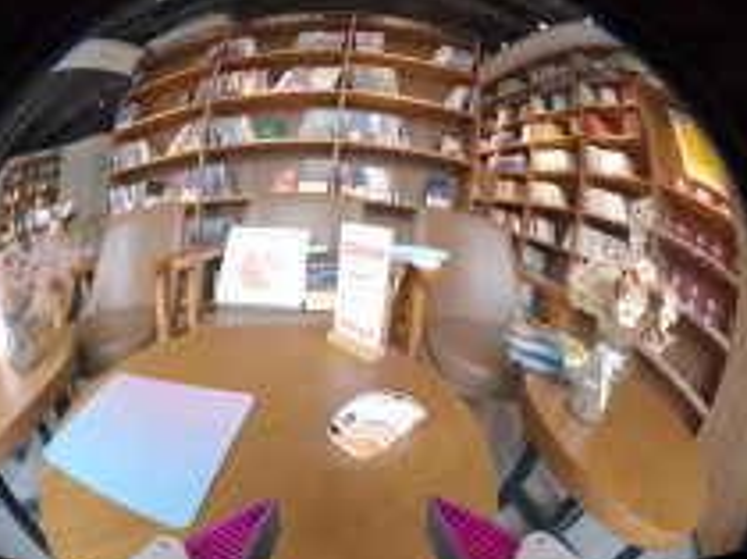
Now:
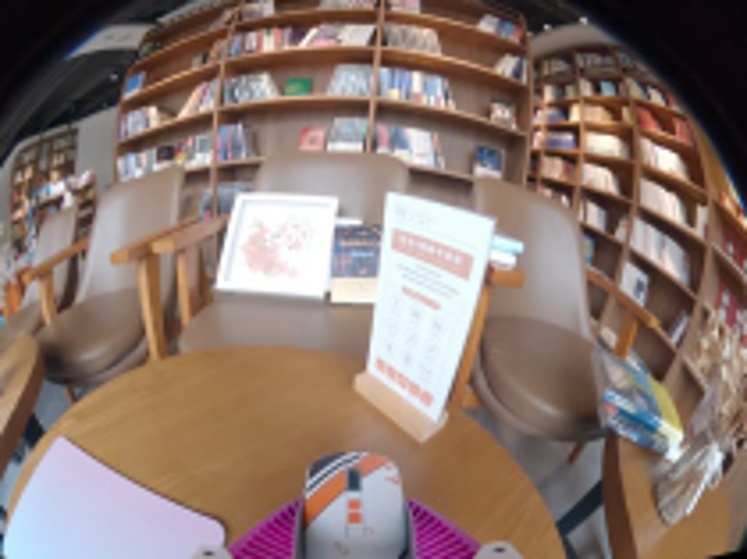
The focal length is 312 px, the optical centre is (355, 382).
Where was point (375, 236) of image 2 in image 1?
[337, 258]
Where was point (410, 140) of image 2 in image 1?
[369, 177]
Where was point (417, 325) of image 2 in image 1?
[361, 292]
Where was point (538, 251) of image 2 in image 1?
[474, 262]
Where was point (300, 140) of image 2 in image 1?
[274, 180]
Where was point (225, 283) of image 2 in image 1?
[224, 296]
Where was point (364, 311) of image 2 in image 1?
[330, 314]
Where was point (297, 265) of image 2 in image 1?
[279, 283]
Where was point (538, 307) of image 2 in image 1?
[475, 307]
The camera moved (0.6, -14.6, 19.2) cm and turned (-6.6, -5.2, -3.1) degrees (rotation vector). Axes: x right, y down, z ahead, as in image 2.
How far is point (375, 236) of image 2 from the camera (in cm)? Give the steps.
Match in image 1: (337, 258)
Lens distortion: too large to triangulate
Depth by eye ≈ 74.1 cm
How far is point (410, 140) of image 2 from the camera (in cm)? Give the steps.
Match in image 1: (369, 177)
Lens distortion: too large to triangulate
Depth by eye ≈ 121.0 cm
